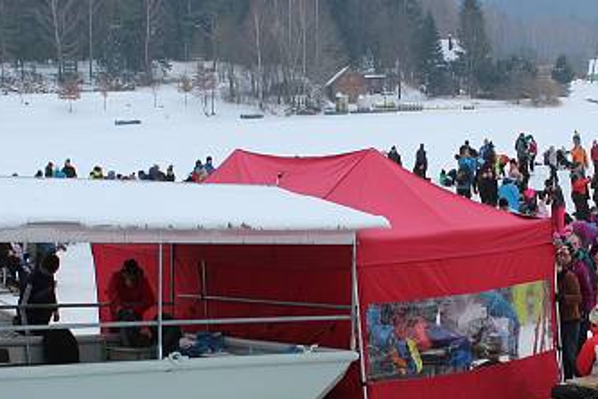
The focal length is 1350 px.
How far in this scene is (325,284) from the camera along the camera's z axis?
1289 centimetres

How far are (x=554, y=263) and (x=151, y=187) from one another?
13.9 feet

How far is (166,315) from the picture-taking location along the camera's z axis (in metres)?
14.9

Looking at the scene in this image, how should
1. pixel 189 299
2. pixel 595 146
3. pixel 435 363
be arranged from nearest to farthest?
pixel 435 363 < pixel 189 299 < pixel 595 146

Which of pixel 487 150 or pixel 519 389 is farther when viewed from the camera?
pixel 487 150

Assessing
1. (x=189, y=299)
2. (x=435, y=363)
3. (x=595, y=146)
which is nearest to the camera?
(x=435, y=363)

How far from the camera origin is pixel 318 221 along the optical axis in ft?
39.4

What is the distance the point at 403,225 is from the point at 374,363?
1386mm

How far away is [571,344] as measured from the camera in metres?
14.4

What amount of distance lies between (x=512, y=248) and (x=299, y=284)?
217 centimetres

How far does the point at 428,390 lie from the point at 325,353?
124 centimetres

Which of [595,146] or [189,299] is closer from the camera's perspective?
[189,299]

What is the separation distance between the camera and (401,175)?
13.9m

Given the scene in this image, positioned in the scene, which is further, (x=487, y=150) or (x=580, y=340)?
(x=487, y=150)

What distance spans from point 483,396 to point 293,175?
3.46 metres

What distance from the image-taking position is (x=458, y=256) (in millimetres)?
12888

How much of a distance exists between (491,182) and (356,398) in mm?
18554

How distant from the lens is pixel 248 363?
38.7 ft

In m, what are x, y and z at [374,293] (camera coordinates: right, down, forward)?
(0.69, 0.87, 12.46)

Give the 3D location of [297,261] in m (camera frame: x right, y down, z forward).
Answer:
(-0.02, 0.61, 13.38)

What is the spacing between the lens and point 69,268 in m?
25.7

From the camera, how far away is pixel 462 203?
44.8 ft

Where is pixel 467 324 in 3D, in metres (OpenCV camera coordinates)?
(1.65, 1.22, 13.13)
